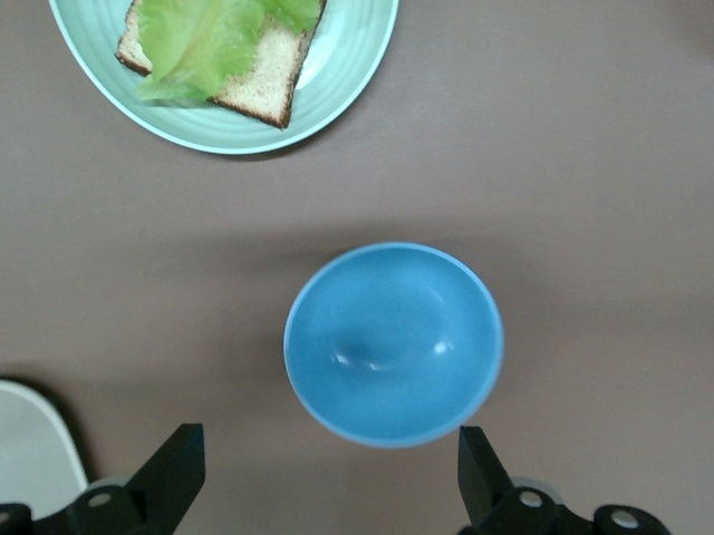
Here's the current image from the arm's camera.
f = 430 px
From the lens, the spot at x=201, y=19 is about 235 millimeters away.
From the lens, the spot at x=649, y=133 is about 292 millimeters away.
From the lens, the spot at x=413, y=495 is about 352 millimeters away.
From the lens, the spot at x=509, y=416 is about 338 millimeters away.
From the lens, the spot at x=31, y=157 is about 285 millimeters away.
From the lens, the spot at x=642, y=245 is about 310 millimeters away.
